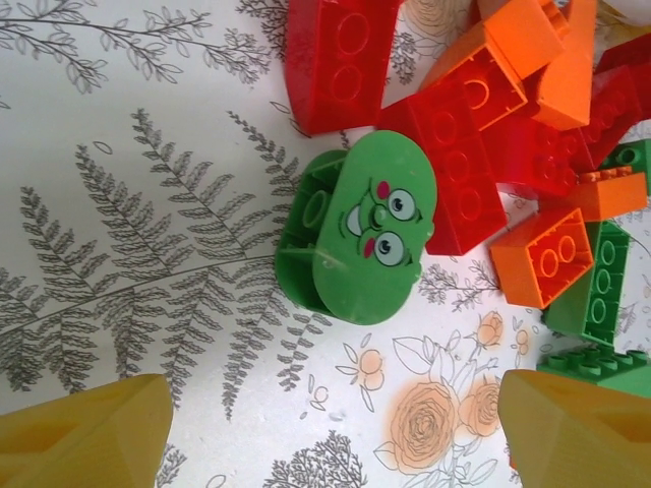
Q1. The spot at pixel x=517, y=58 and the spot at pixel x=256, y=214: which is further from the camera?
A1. spot at pixel x=517, y=58

